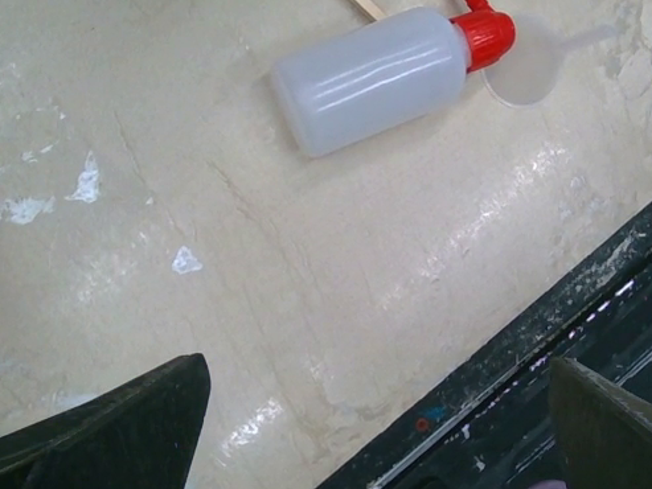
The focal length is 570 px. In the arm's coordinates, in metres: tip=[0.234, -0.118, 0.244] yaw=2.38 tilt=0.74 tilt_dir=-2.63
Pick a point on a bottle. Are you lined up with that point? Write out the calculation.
Bottle: pixel (378, 77)
Where the gripper would land, going straight down: (294, 261)
Error right in the picture ~ 0.042 m
Error up in the picture ~ 0.108 m
Picture right, in the arm's axes = (cos(yaw), sin(yaw)) = (cos(2.38), sin(2.38)) = (-0.724, 0.690)
Picture up, in the arm's axes = (-sin(yaw), cos(yaw)) = (-0.690, -0.724)
Move = error right * picture right + error up * picture up = 0.042 * (-0.724, 0.690) + 0.108 * (-0.690, -0.724) = (-0.105, -0.049) m
Goal = tip + move = (0.234, -0.118) + (-0.105, -0.049) = (0.129, -0.167) m
Distance to move = sqrt((-0.105)**2 + (-0.049)**2) = 0.116 m
Lined up (within 0.02 m)? 0.116 >= 0.02, so no
